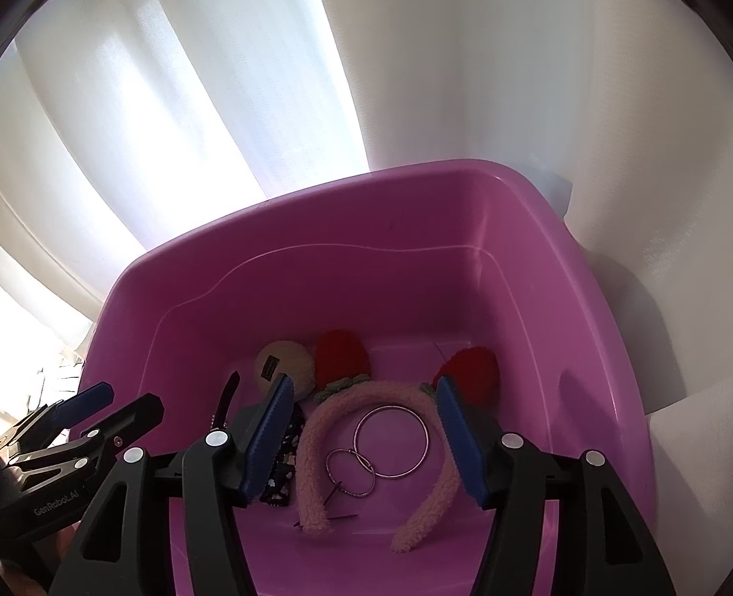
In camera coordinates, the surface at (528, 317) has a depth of 16.0 centimeters.
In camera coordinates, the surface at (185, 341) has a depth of 28.7 centimeters.
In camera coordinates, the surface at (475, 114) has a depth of 14.5 centimeters.
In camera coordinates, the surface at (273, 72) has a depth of 14.5 centimeters.
